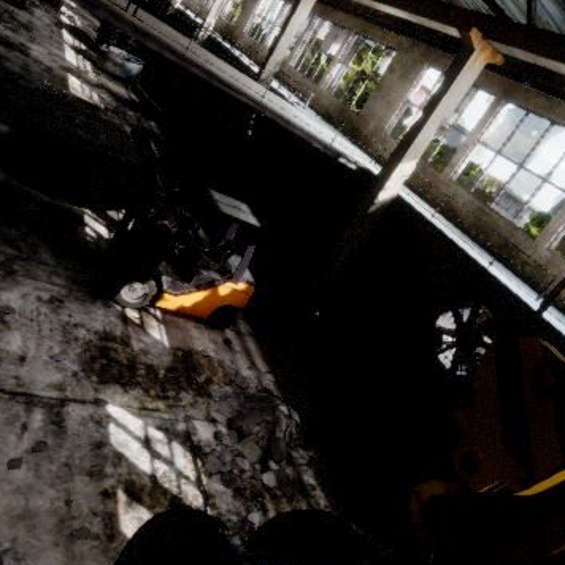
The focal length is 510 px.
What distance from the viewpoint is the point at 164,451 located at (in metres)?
7.13

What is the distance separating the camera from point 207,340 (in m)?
10.1

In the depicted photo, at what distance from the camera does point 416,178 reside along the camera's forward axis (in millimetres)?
15656

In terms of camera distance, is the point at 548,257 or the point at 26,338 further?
the point at 548,257

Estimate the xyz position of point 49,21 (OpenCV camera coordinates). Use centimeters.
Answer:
(-1186, -1351, 2887)

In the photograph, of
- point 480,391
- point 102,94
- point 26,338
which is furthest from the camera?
point 102,94

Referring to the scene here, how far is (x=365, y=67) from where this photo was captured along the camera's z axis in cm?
5142

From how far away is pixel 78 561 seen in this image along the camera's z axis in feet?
17.4

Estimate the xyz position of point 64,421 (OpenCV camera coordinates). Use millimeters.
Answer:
(-2719, 1778, 6754)

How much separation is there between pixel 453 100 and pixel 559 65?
257 cm

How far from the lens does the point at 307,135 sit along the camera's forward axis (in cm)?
1269

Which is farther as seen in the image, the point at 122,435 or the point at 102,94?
the point at 102,94

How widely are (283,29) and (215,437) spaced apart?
16412 mm

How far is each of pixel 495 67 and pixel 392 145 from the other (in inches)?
159

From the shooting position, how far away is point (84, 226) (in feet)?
37.9

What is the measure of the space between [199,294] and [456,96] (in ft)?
23.6

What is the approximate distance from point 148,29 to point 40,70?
10.9 metres

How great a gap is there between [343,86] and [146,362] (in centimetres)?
4923

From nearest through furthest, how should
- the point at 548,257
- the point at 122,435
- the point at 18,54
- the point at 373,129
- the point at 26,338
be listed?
the point at 122,435 → the point at 26,338 → the point at 548,257 → the point at 373,129 → the point at 18,54

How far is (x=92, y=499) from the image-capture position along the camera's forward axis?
599 cm

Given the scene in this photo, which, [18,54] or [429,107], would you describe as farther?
[18,54]

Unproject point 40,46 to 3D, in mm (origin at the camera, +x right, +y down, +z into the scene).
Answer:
(-9837, -9703, 22989)

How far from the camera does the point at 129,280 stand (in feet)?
30.8
